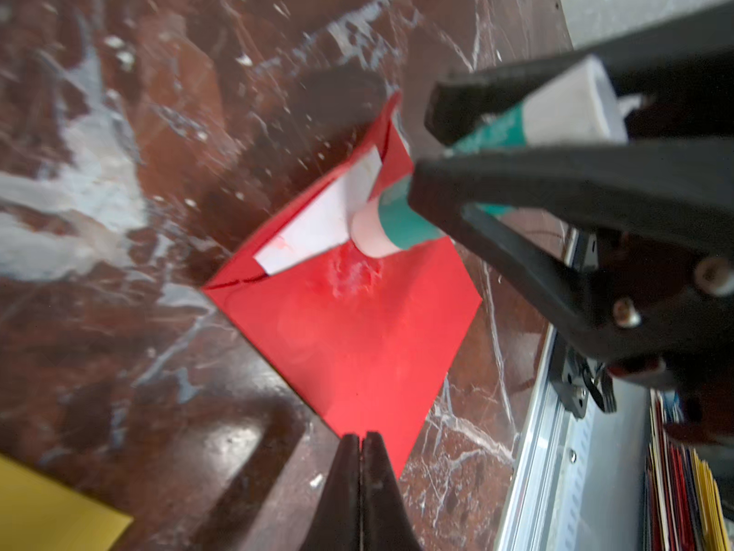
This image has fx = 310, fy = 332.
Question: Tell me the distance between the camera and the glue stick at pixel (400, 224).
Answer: 0.105 meters.

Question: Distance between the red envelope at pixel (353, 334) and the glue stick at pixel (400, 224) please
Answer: 0.046 meters.

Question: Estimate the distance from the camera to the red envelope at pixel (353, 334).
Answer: 0.123 meters.

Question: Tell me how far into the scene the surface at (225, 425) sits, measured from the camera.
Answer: 0.092 meters.

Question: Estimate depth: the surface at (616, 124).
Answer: 0.066 meters.

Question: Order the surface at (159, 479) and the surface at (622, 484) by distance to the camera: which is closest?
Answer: The surface at (159, 479).

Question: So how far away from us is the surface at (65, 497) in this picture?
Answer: 0.068 meters.

